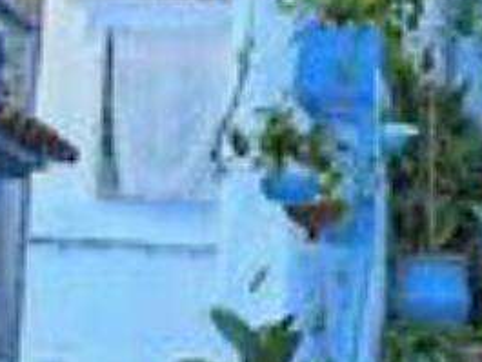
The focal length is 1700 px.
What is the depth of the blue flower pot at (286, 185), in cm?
825.0
